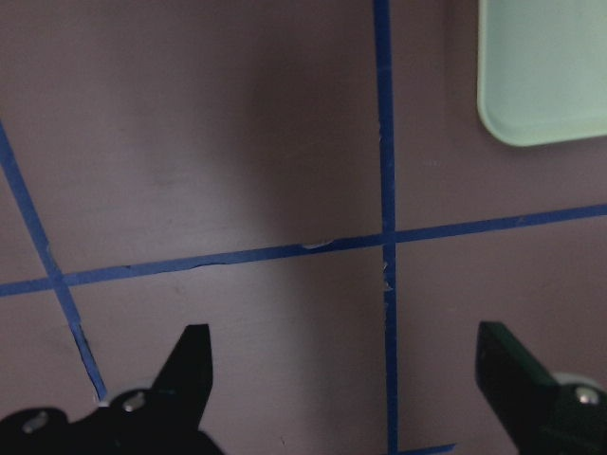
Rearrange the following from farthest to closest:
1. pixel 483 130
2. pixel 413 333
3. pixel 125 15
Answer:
pixel 413 333 > pixel 483 130 > pixel 125 15

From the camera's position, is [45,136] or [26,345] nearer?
[45,136]

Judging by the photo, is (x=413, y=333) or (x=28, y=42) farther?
(x=413, y=333)

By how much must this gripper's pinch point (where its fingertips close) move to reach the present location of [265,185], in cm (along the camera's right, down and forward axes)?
(-4.3, -6.6, 14.1)

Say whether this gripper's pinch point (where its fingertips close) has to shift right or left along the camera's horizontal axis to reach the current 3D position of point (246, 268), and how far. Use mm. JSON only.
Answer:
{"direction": "left", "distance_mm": 59}

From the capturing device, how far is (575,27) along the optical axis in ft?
0.912

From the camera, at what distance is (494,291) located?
0.356 meters

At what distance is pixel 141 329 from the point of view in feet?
1.105

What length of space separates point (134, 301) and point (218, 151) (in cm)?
13.2

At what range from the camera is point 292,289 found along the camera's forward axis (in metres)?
0.336

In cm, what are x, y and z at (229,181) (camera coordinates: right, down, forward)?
(-5.5, -3.0, 29.6)

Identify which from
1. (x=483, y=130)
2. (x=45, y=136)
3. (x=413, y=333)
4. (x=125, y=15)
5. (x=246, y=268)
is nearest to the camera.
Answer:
(x=125, y=15)

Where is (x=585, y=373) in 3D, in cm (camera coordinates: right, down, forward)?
(25.2, 13.6, 40.6)

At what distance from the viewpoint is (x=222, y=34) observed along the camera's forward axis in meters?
0.260

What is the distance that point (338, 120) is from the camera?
0.287 meters

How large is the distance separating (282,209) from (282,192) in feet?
0.041

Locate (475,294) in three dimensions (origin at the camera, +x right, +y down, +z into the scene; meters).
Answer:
(0.132, 0.055, 0.355)

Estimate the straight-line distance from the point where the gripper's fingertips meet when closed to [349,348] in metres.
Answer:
0.215

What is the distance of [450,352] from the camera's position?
37.8 centimetres

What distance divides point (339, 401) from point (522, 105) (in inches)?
10.89

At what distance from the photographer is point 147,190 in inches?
11.53

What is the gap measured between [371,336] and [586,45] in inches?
10.02

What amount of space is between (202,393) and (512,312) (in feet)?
1.010

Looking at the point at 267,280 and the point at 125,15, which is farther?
the point at 267,280

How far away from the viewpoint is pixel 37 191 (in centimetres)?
28.6

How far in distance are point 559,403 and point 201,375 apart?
0.308ft

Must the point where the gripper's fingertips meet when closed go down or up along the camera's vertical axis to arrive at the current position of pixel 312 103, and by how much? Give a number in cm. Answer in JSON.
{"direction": "up", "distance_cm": 11.6}
